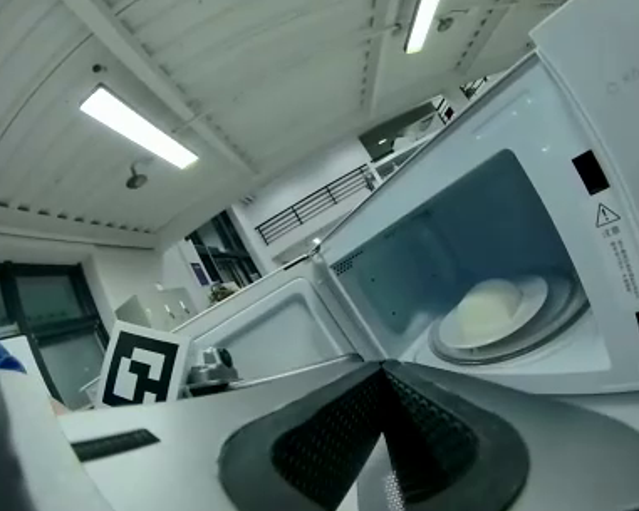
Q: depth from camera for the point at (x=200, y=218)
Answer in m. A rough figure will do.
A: 3.7 m.
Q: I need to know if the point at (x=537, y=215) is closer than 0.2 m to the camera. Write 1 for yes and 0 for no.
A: 0
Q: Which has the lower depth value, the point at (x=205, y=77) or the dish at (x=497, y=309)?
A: The dish at (x=497, y=309).
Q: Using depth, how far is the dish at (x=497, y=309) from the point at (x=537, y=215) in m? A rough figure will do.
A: 0.2 m.
